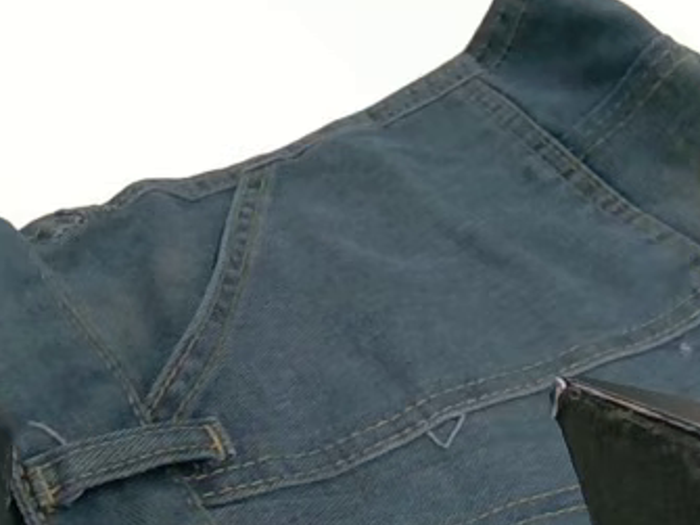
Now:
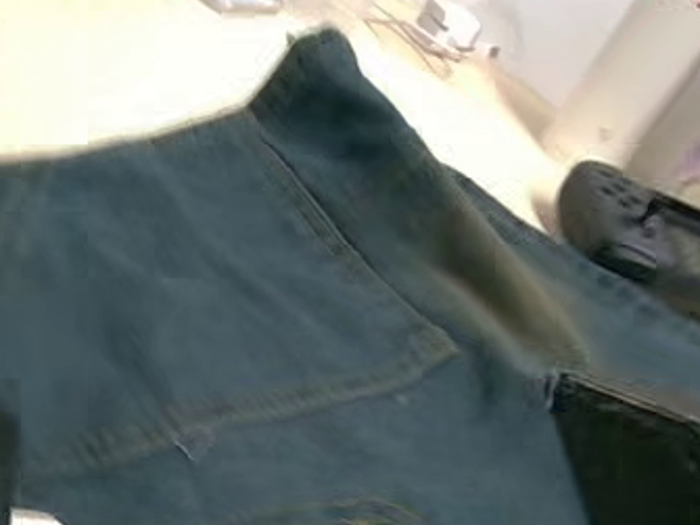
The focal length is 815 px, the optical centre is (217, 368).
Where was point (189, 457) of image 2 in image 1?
[442, 446]
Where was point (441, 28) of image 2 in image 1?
out of view
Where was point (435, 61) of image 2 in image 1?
out of view
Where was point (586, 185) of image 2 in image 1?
out of view
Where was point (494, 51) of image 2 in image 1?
out of view
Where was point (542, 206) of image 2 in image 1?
out of view
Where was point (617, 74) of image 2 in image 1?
out of view
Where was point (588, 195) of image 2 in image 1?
out of view
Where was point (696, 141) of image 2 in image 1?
out of view
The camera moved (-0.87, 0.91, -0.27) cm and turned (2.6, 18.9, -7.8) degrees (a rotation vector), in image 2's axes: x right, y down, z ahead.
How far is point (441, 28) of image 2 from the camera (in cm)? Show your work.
In image 1: out of view, so can't triangulate
Estimated depth ≈ 67.8 cm
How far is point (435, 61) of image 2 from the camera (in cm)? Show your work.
In image 1: out of view, so can't triangulate
Estimated depth ≈ 68.0 cm
